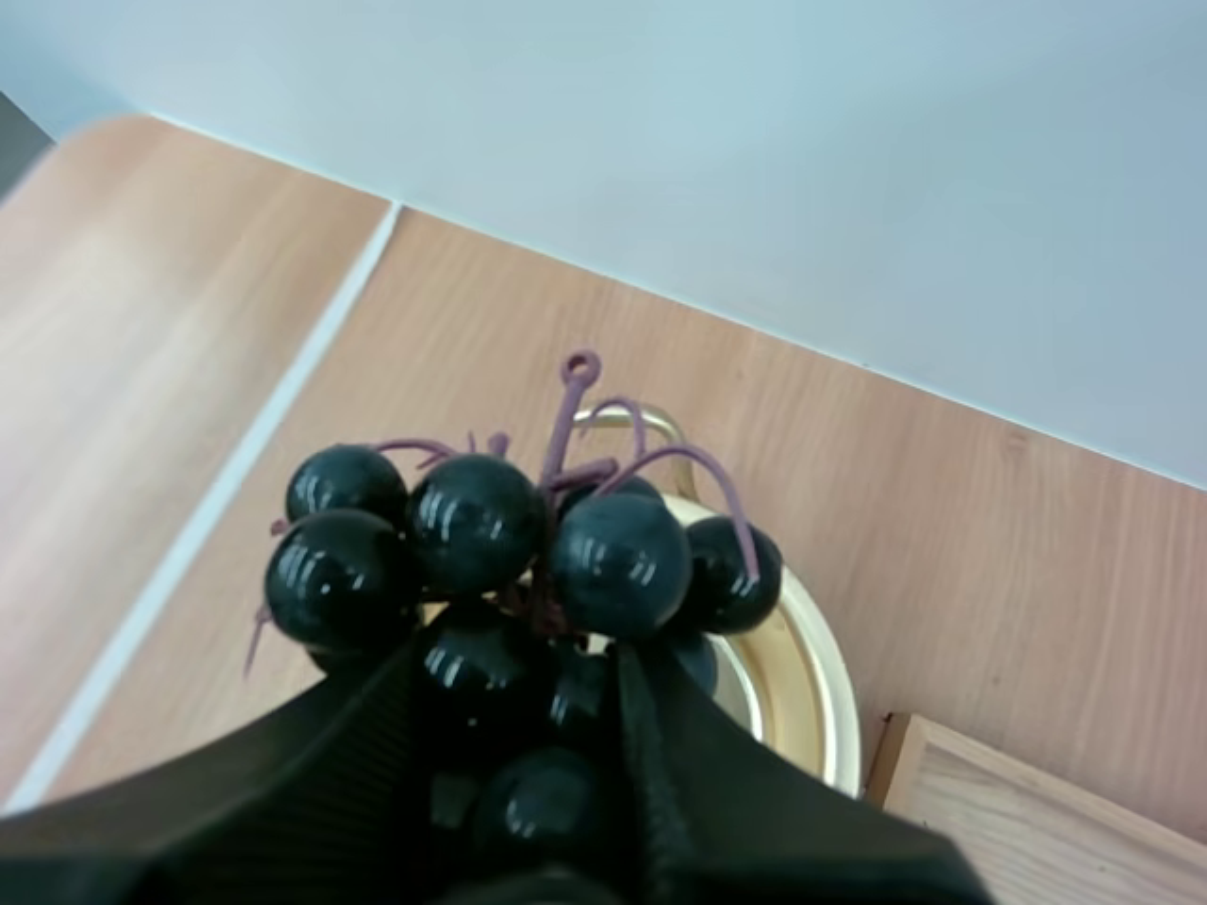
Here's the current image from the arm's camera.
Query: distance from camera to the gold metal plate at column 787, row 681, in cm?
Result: Roughly 24.3 centimeters.
